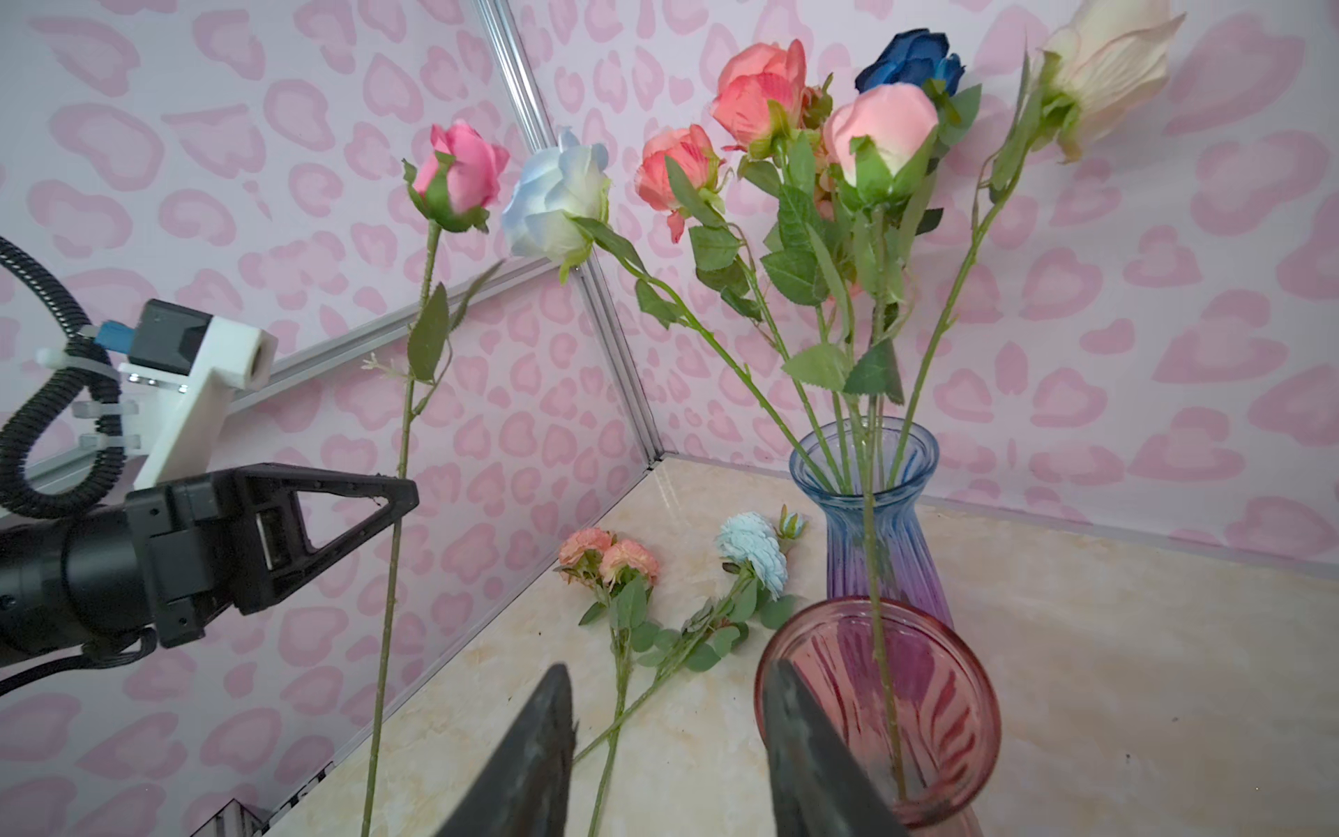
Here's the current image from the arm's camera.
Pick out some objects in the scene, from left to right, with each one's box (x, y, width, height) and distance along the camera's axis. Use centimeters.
light blue artificial rose: [502, 130, 108, 150], 28.4 cm
light blue artificial rose: [715, 512, 73, 86], 53.0 cm
pink glass vase: [755, 597, 246, 240], 20.7 cm
blue purple glass vase: [789, 418, 164, 210], 35.3 cm
dark blue artificial rose: [855, 29, 109, 67], 35.5 cm
white artificial rose: [1044, 0, 141, 161], 26.2 cm

